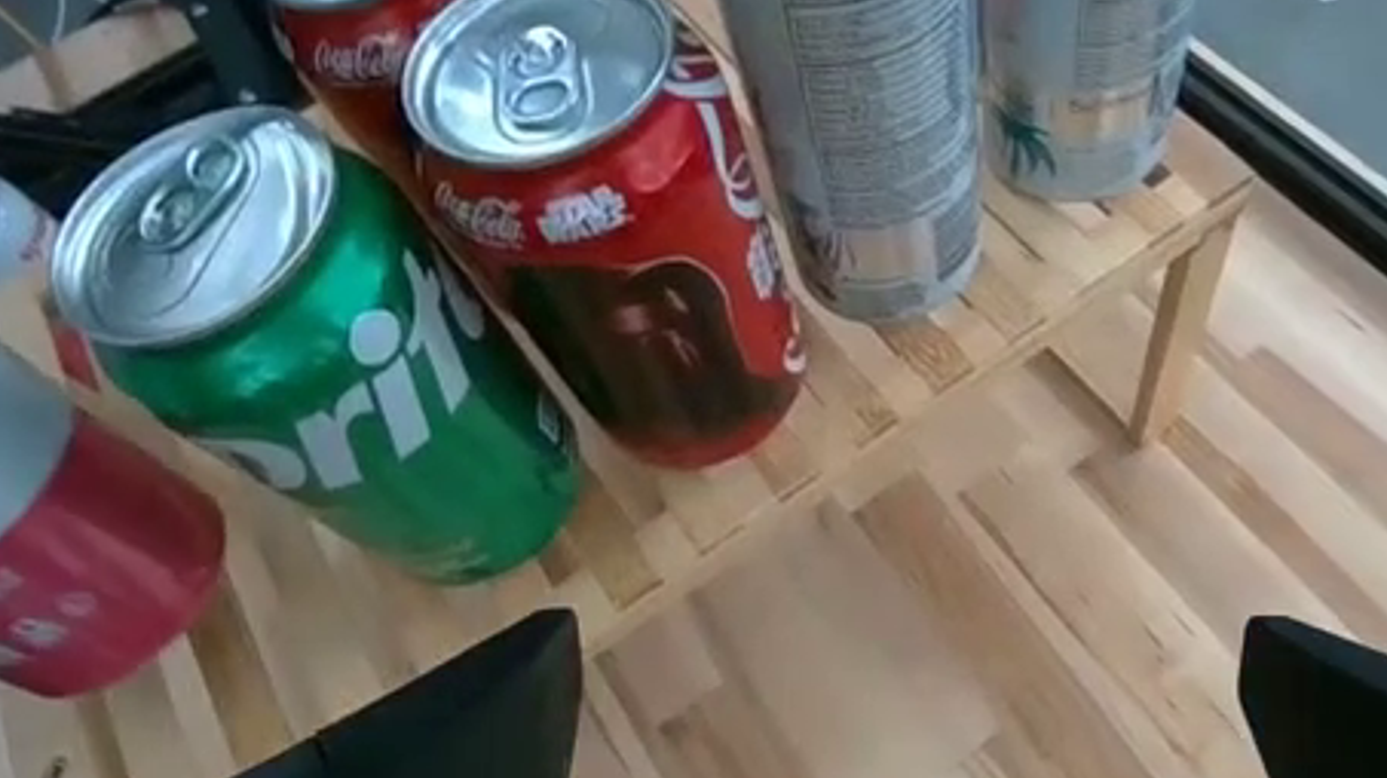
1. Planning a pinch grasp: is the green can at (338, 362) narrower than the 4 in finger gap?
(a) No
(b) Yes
b
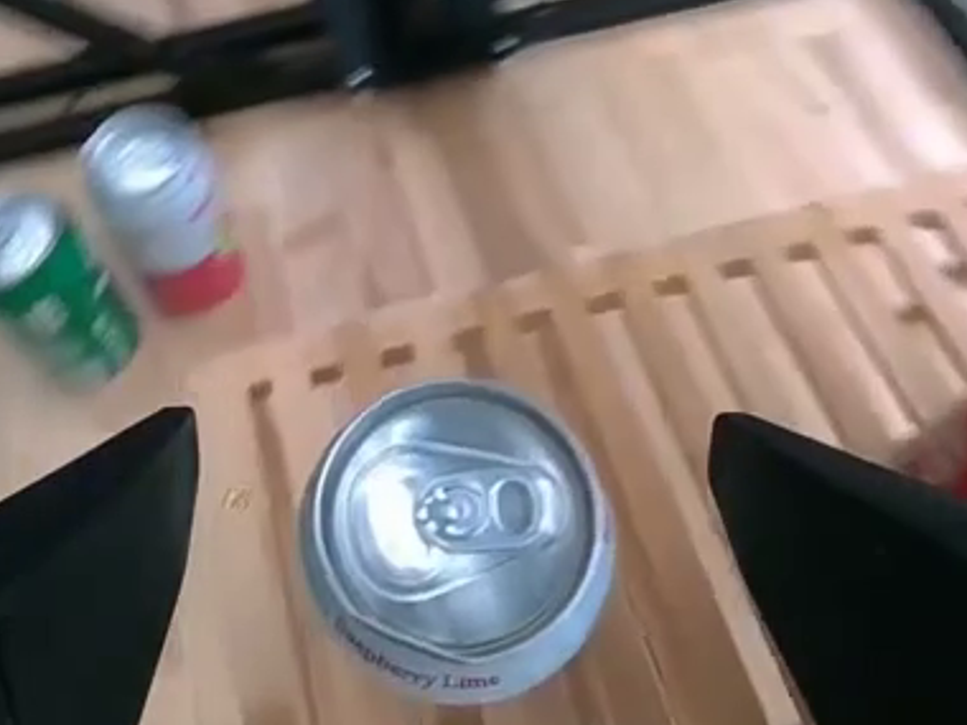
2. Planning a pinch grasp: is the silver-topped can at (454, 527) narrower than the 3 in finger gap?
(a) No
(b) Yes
b
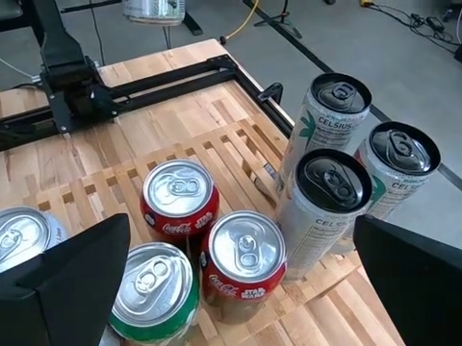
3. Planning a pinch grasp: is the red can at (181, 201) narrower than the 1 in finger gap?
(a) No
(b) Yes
a
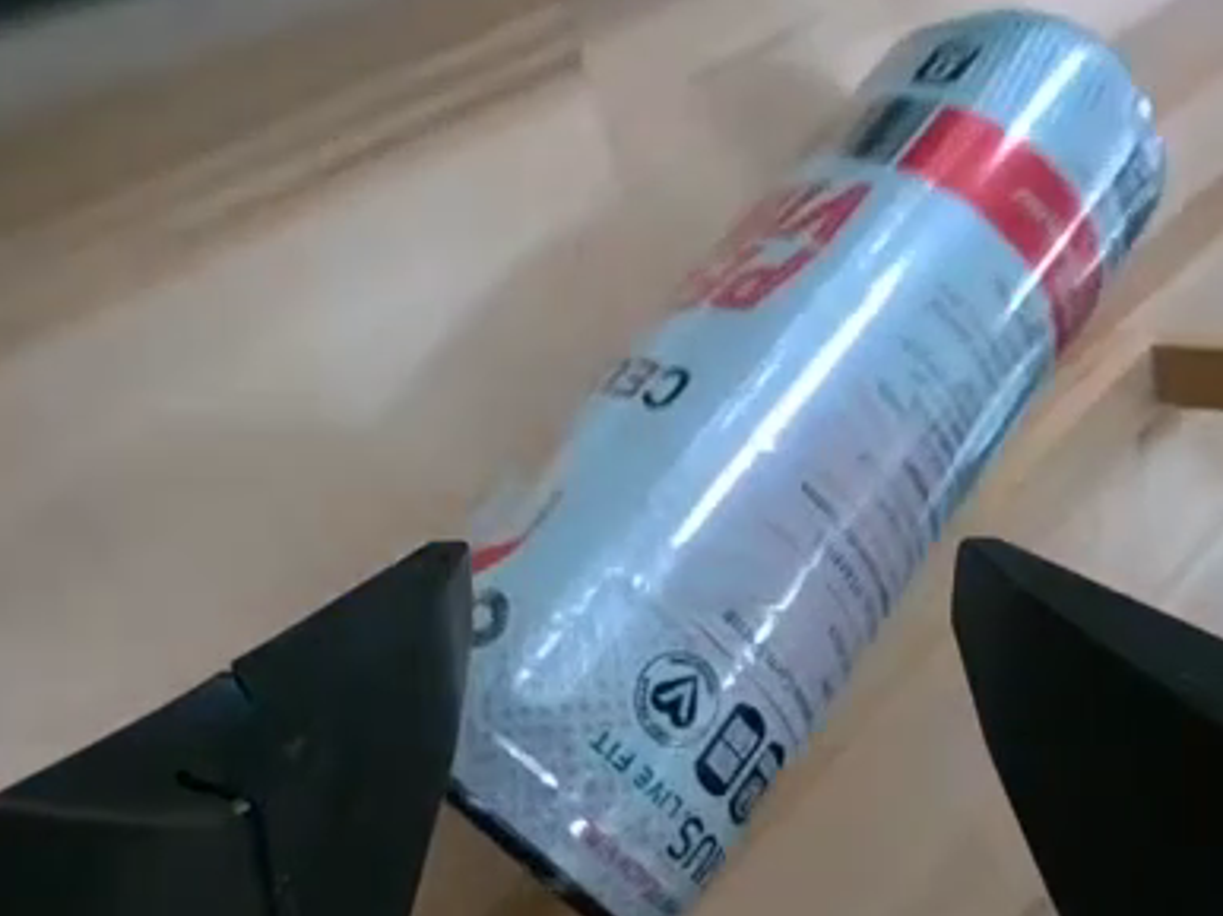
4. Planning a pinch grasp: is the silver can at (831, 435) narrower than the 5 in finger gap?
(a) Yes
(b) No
a
